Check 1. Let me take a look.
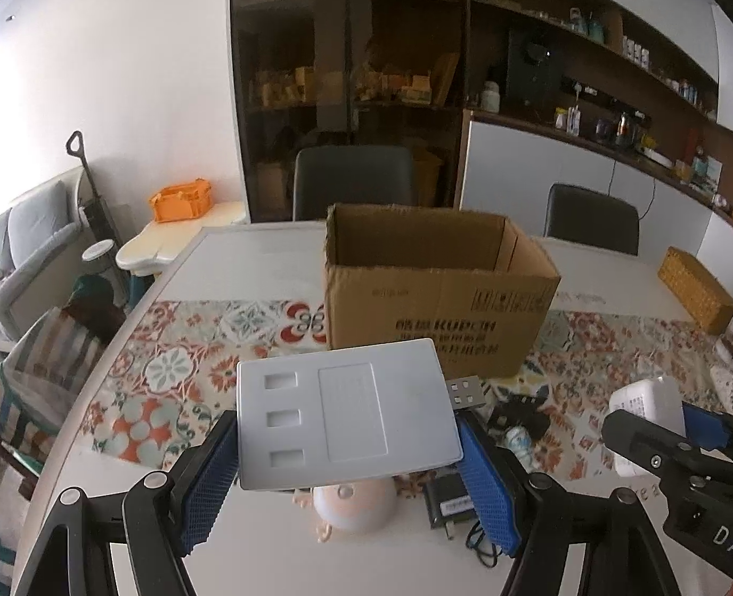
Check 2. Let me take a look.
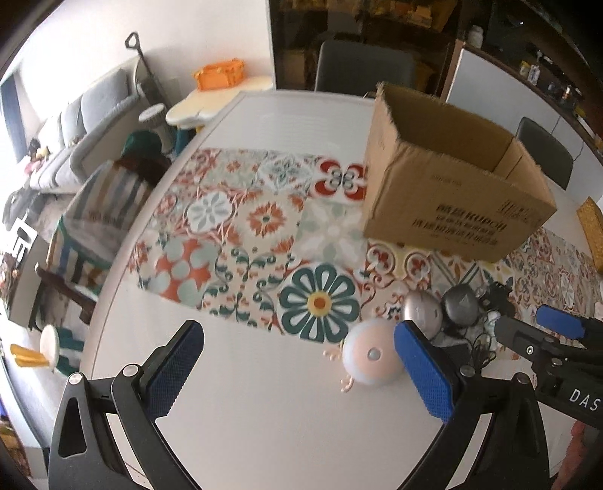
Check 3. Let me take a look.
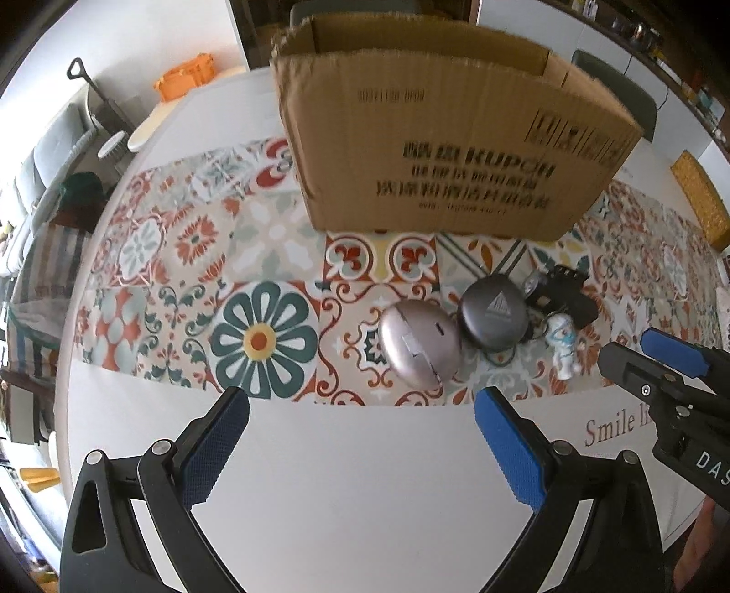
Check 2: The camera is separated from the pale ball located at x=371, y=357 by 7.6 in.
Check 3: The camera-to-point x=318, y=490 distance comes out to 6.6 in.
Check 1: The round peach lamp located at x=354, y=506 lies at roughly 8.8 in from the camera.
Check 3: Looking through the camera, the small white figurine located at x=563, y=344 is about 6.8 in away.
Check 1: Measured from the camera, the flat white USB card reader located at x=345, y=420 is 3.8 in away.
